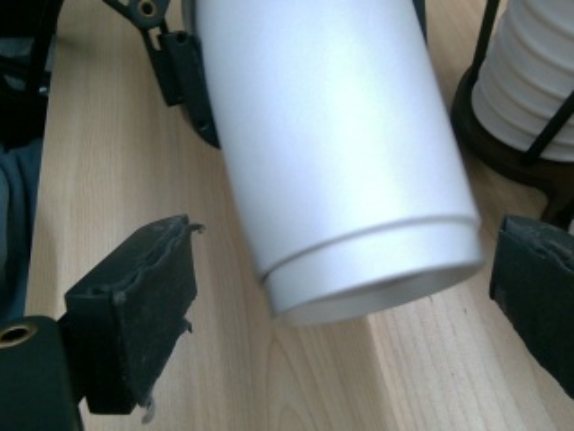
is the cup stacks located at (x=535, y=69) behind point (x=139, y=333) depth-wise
Yes.
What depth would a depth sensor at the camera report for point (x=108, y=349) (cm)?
I'd estimate 6.7 centimeters.
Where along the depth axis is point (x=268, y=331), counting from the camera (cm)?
Estimated at 19.1 centimeters.
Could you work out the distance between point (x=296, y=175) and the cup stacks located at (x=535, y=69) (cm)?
About 14.8 centimeters, straight-line.
